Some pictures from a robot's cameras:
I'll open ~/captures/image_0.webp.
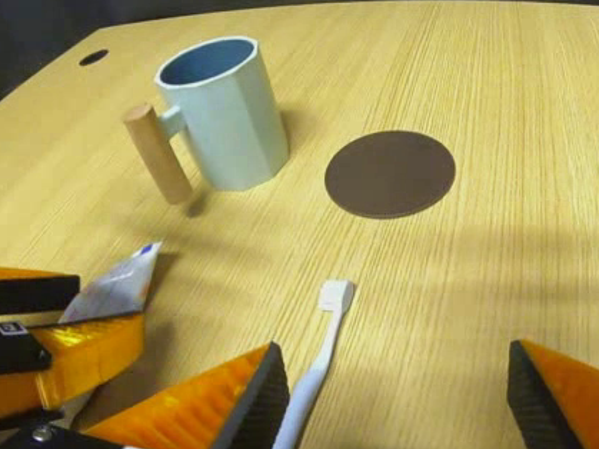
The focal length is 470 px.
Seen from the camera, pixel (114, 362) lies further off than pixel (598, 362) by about 32 mm.
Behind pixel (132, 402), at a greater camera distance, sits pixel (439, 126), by 85 mm.
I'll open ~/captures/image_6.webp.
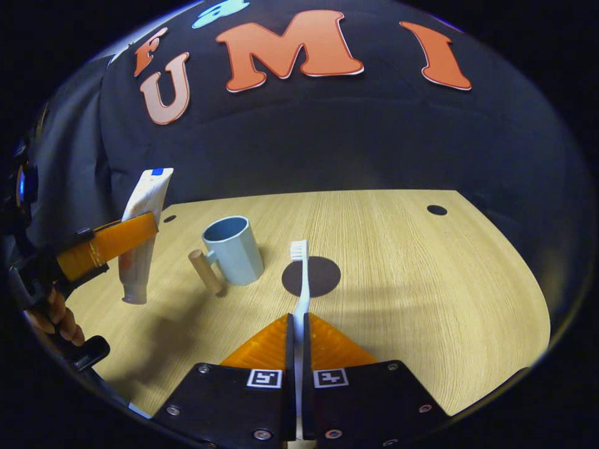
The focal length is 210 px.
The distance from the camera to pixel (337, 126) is 438 mm.
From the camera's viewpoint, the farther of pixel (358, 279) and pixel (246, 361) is pixel (358, 279).
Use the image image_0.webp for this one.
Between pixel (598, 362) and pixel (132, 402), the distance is 228 mm.
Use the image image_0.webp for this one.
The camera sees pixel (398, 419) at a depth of 181 mm.
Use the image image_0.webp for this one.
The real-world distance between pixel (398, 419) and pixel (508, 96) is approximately 267 mm.
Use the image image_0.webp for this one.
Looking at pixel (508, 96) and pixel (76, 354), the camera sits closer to pixel (76, 354).
